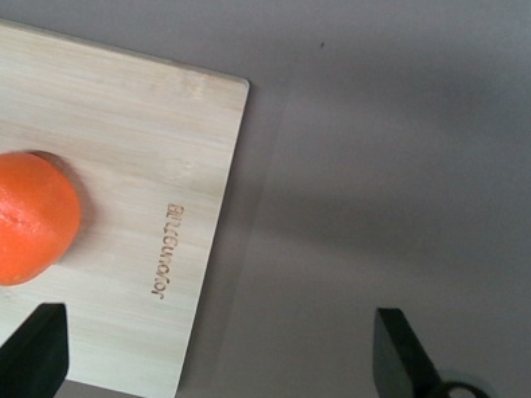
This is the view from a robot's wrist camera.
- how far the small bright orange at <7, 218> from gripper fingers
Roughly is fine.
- 16 cm
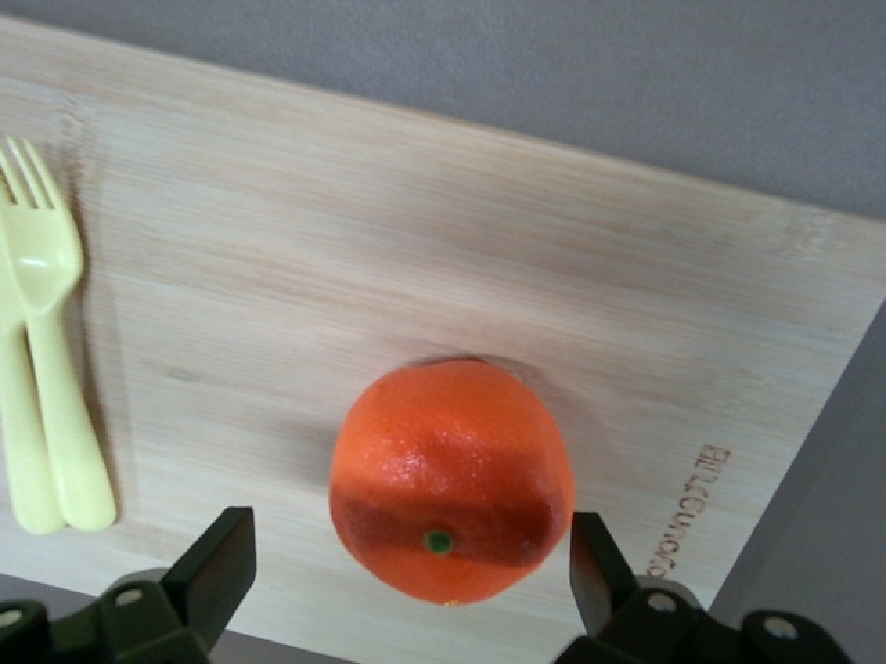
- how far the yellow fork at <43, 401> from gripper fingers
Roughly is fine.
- 15 cm
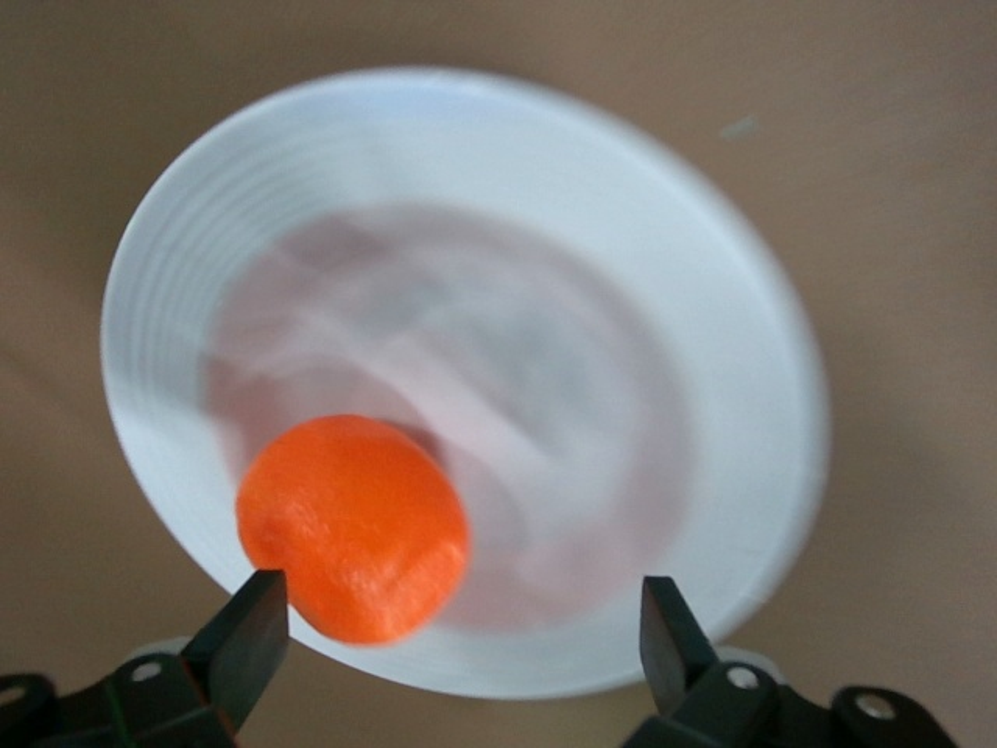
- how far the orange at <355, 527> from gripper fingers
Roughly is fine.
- 4 cm
